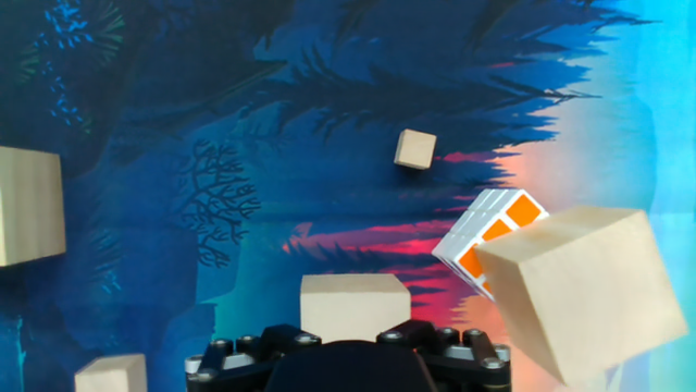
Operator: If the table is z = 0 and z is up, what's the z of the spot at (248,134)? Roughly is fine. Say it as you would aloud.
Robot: zero centimetres
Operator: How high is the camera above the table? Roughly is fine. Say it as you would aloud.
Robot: thirty-two centimetres
